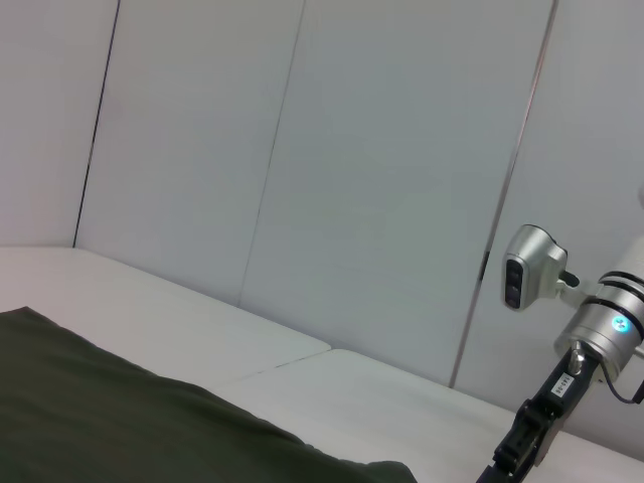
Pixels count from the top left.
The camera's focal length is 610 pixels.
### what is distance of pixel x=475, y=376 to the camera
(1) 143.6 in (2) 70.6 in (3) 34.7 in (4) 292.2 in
3

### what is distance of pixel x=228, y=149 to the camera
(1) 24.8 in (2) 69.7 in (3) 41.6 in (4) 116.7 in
3

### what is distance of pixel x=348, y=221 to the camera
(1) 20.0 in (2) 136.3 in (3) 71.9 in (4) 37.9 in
4

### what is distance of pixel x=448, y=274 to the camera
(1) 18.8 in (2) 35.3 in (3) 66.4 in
2

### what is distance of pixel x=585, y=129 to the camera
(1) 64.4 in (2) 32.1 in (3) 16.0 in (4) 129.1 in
2

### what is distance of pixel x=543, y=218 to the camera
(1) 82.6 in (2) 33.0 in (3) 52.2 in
2

